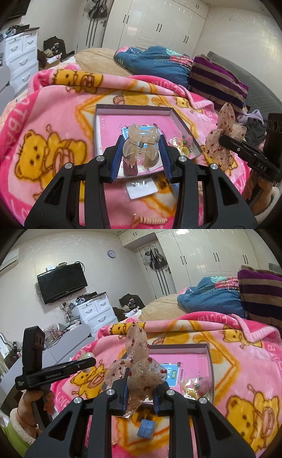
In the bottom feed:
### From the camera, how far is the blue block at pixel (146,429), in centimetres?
17.2

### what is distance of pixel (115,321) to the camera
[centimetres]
168.2

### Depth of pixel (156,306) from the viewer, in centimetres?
110.7

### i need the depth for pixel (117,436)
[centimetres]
18.9

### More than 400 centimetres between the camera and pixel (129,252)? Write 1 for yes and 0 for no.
0

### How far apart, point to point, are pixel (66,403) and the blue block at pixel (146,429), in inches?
12.9

